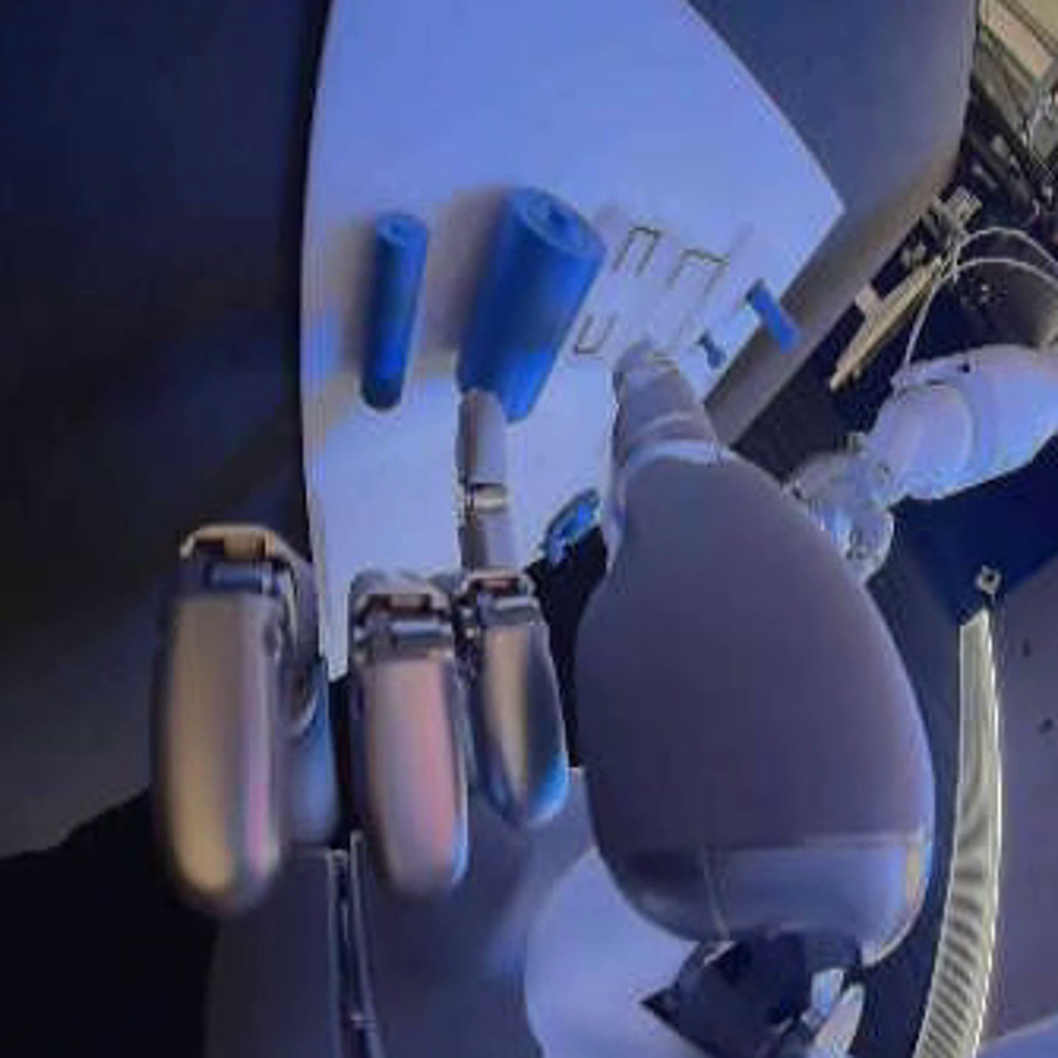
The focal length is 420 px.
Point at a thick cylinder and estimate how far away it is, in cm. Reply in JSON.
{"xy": [532, 295], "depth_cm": 12.3}
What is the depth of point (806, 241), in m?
0.285
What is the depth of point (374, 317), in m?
0.114
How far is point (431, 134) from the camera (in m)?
0.088
